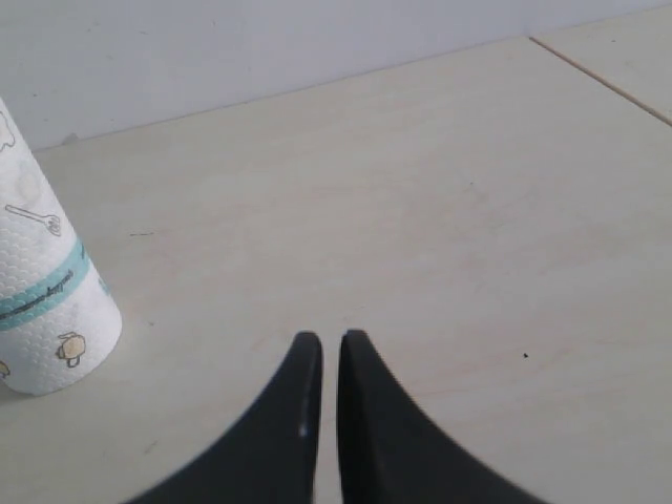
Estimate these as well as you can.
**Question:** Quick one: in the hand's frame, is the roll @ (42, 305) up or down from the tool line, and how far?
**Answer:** Down 7.9 centimetres.

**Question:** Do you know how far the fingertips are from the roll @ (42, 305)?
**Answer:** ~26.0 centimetres.

